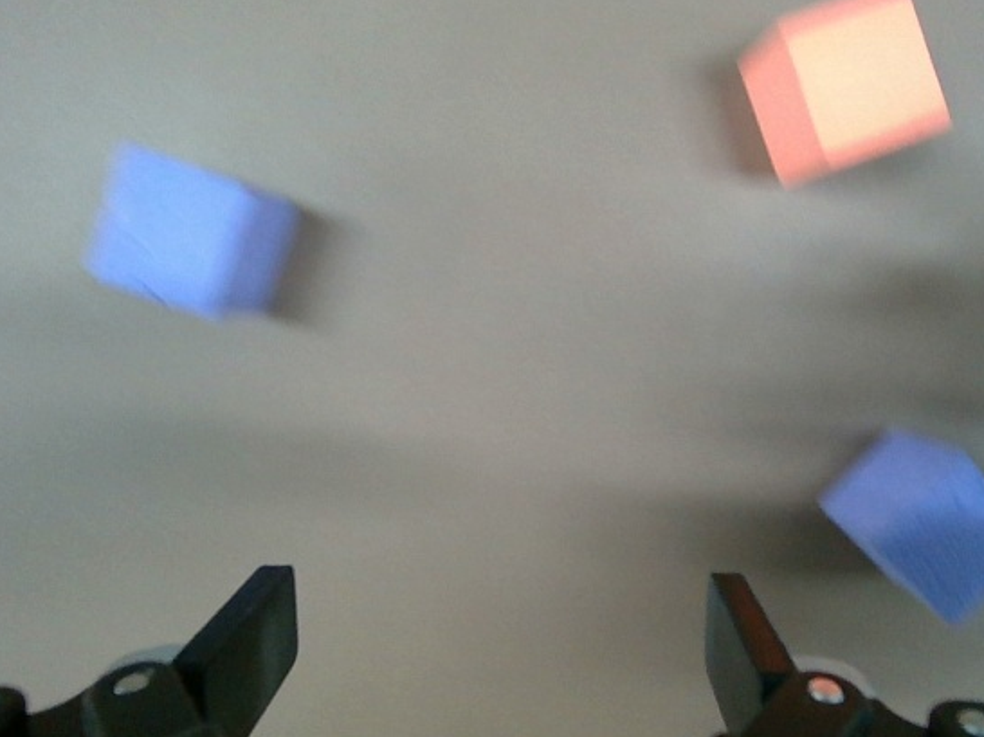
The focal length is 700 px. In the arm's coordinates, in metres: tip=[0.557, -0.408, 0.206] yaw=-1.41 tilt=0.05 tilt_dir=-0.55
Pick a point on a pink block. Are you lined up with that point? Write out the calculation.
Pink block: pixel (842, 87)
Where the gripper would land: (515, 439)
Error right in the picture ≈ 0.144 m
Error up in the picture ≈ 0.161 m
Picture right, in the arm's axes = (cos(yaw), sin(yaw)) = (cos(-1.41), sin(-1.41)) = (0.160, -0.987)
Picture up, in the arm's axes = (-sin(yaw), cos(yaw)) = (0.987, 0.160)
Move = error right × picture right + error up × picture up = 0.144 × (0.160, -0.987) + 0.161 × (0.987, 0.160) = (0.182, -0.116) m
New position = tip + move = (0.557, -0.408) + (0.182, -0.116) = (0.739, -0.524) m
Length of the move = √(0.182² + (-0.116)²) = 0.216 m
Lined up (within 0.02 m)? 0.216 ≥ 0.02, so no
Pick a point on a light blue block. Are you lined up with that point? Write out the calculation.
Light blue block: pixel (914, 501)
Where the gripper would land: (515, 439)
Error right in the picture ≈ 0.190 m
Error up in the picture ≈ -0.027 m
Picture right, in the arm's axes = (cos(yaw), sin(yaw)) = (cos(-1.41), sin(-1.41)) = (0.160, -0.987)
Picture up, in the arm's axes = (-sin(yaw), cos(yaw)) = (0.987, 0.160)
Move = error right × picture right + error up × picture up = 0.190 × (0.160, -0.987) + (-0.027) × (0.987, 0.160) = (0.004, -0.192) m
New position = tip + move = (0.557, -0.408) + (0.004, -0.192) = (0.561, -0.600) m
Length of the move = √(0.004² + (-0.192)²) = 0.192 m
Lined up (within 0.02 m)? 0.192 ≥ 0.02, so no
